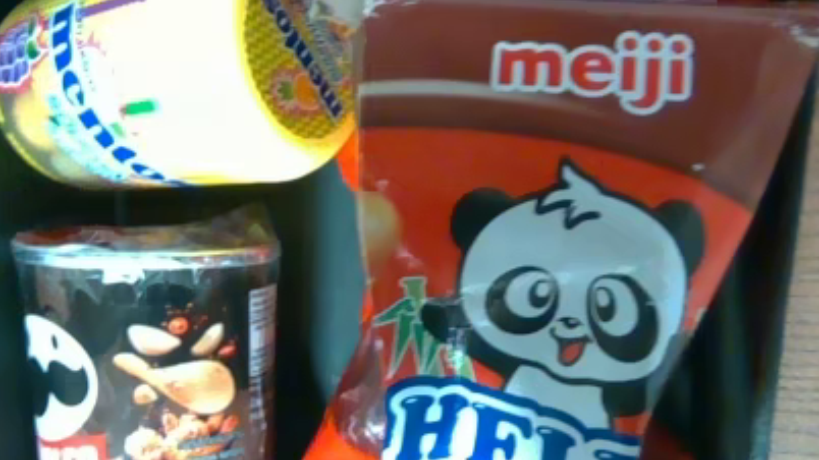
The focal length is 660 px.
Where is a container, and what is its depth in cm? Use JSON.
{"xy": [147, 298], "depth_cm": 16.2}
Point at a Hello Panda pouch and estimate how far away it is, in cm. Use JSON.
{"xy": [577, 117], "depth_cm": 8.0}
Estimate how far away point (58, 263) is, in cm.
16.3
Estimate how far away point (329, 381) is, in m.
0.219
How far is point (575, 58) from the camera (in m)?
0.079
